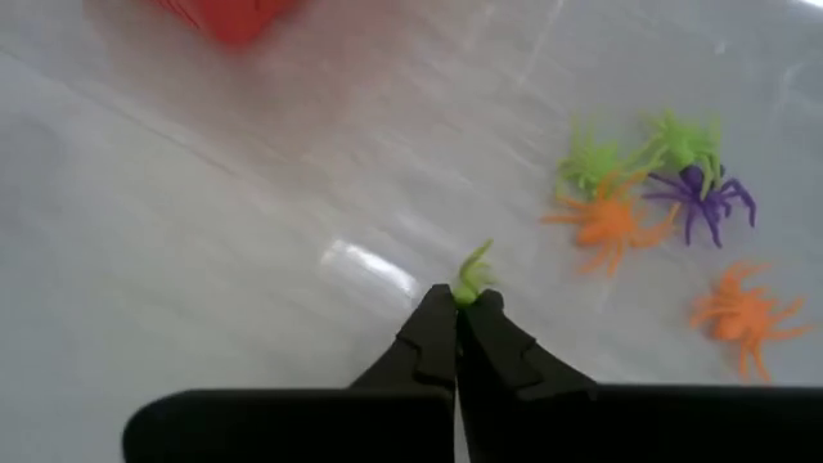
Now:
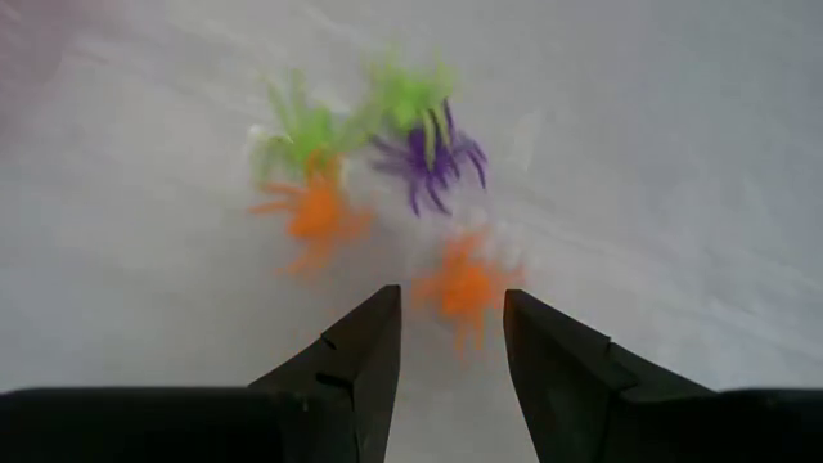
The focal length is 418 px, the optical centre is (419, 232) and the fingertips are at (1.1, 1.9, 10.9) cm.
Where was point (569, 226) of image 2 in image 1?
out of view
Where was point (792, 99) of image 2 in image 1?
out of view
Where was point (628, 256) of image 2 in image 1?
out of view
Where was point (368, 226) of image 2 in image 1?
[644, 247]
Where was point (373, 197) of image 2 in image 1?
[648, 222]
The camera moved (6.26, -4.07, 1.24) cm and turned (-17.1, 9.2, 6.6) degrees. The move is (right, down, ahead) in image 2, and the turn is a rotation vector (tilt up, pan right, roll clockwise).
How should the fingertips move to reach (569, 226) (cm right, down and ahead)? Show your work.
In image 1: out of view, so can't triangulate
Estimated depth ≈ 13.3 cm
Right of the camera = (x - centre x) · depth / focal length = (569 - 419) · 13.3 / 418 = 4.8 cm
Down from the camera = (y - centre y) · depth / focal length = (226 - 232) · 13.3 / 418 = -0.2 cm
From the fingertips = (right, down, depth) - fingertips = (4.8, -0.2, 13.3) - (1.1, 1.9, 10.9) = (3.7, -2.1, 2.4) cm
Would the fingertips close on that exact spot? no
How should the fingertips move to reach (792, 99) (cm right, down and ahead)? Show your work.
In image 1: out of view, so can't triangulate
Estimated depth ≈ 14.7 cm
Right of the camera ≈ 13.3 cm
Down from the camera ≈ -4.7 cm
From the fingertips = (right, down, depth) - fingertips = (13.3, -4.7, 14.7) - (1.1, 1.9, 10.9) = (12.2, -6.6, 3.8) cm
Would the fingertips close on that exact spot? no
